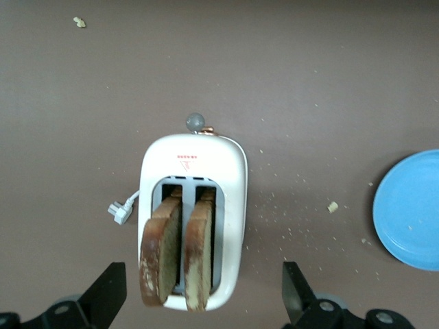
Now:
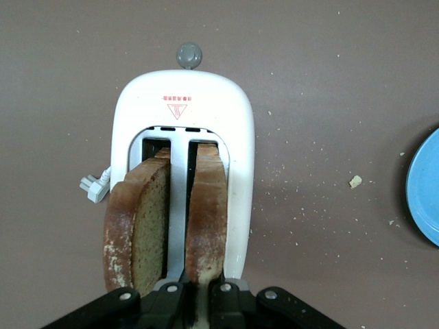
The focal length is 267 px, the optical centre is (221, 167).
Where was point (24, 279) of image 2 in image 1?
[61, 287]
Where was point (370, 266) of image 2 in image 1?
[347, 278]
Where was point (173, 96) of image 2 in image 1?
[184, 155]
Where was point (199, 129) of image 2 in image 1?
[203, 178]
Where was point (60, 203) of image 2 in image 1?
[91, 224]
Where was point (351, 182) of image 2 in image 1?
[329, 207]
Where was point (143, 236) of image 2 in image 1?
[164, 255]
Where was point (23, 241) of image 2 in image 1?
[61, 255]
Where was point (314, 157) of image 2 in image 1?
[298, 187]
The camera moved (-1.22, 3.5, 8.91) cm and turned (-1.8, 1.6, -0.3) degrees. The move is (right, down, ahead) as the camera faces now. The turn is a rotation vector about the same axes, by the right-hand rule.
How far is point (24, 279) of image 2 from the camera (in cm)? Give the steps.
Same point in image 1: (61, 287)
Lens distortion: small
Corrected for the turn = (61, 287) rotated by (1.8, -1.6, 0.3) degrees = (52, 278)
Parallax in x = 52 − 24 = 28 px
Pixels from centre = 52 − 221 = -169 px
Depth = (focal length × move right − pixels from centre × move ahead) / parallax = (267 × (-1.22) − (-169) × 8.91) / 28 = (-325.74 − (-1505.79)) / 28 = 1180.05 / 28 = 42.1 cm
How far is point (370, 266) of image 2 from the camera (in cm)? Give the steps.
Same point in image 1: (347, 278)
Lens distortion: small
Corrected for the turn = (347, 278) rotated by (1.8, -1.6, 0.3) degrees = (336, 268)
Parallax in x = 336 − 370 = -34 px
Pixels from centre = 336 − 221 = 115 px
Depth = (focal length × move right − pixels from centre × move ahead) / parallax = (267 × (-1.22) − 115 × 8.91) / (-34) = (-325.74 − 1024.65) / (-34) = -1350.39 / (-34) = 39.7 cm
